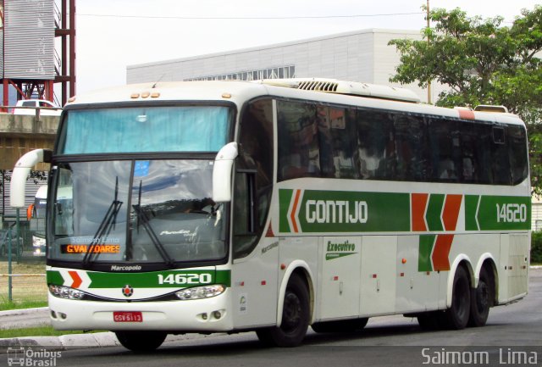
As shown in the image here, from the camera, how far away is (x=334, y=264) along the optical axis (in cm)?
1572

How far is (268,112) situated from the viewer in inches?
566

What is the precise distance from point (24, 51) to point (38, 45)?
95cm

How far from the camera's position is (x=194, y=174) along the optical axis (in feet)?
44.1

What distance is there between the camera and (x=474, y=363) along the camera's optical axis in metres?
12.6

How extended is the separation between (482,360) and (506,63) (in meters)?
32.1

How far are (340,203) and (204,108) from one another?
2912 millimetres

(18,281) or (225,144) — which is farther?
(18,281)

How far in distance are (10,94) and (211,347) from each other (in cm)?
6516

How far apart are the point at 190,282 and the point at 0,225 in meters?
33.5

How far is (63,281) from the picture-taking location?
539 inches

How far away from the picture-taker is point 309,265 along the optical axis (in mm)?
15117

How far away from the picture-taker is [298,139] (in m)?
14.9

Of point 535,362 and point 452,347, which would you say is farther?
point 452,347

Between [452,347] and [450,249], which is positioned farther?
[450,249]

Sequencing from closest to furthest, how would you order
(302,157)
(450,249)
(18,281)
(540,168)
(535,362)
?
(535,362) < (302,157) < (450,249) < (18,281) < (540,168)

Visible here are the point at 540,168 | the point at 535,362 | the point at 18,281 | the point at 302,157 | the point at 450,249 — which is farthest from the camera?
the point at 540,168

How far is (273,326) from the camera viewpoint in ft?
46.9

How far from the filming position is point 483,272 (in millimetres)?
19719

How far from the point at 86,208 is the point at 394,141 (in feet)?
17.7

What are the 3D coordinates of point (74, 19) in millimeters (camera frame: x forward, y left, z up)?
(75812, 12792, 10618)

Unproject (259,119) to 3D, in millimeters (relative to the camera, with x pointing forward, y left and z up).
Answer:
(14141, 139, 780)

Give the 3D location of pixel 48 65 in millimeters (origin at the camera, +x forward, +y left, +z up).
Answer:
(72125, 13740, 7275)
